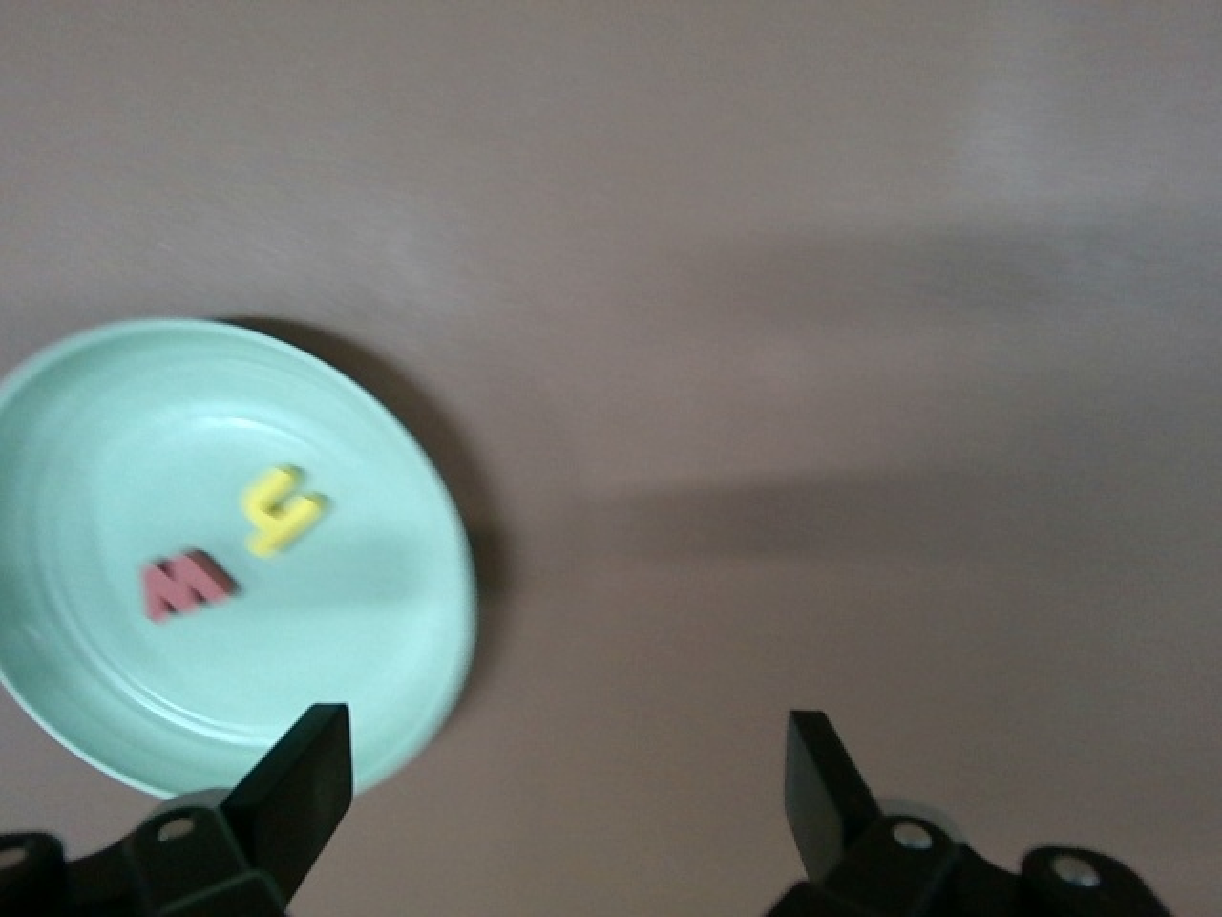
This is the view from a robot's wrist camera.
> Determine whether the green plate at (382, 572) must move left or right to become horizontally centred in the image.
right
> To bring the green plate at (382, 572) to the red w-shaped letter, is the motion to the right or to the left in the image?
left
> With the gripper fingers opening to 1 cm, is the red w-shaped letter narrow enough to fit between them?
nope
